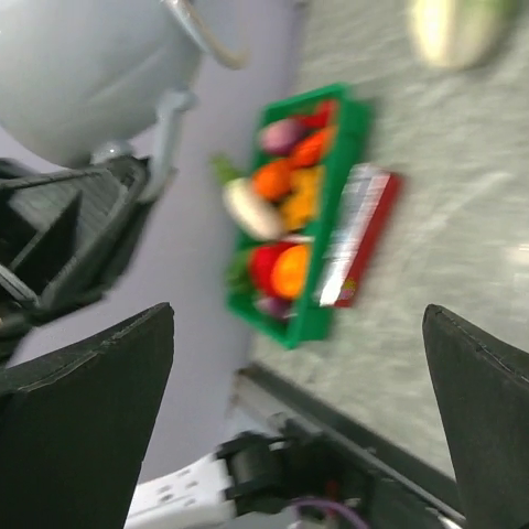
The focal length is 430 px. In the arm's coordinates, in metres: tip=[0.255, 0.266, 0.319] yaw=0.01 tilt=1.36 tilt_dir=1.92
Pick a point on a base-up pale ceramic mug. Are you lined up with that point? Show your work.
Base-up pale ceramic mug: at (76, 76)
Where the gripper would land if it went straight down: right of the image
Gap right in the image ≈ -0.047 m
Gap up in the image ≈ 0.096 m
Image right, in the arm's axes = (cos(yaw), sin(yaw)) = (cos(0.01), sin(0.01)) = (1.000, 0.010)
Image up, in the arm's axes = (-sin(yaw), cos(yaw)) = (-0.010, 1.000)
Move = gap right × image right + gap up × image up = -0.047 × (1.000, 0.010) + 0.096 × (-0.010, 1.000) = (-0.048, 0.096) m
Goal = tip + move = (0.255, 0.266) + (-0.048, 0.096) = (0.207, 0.362) m
Distance to move = √((-0.048)² + 0.096²) = 0.107 m
Lined up (within 0.02 m)? 0.107 ≥ 0.02, so no
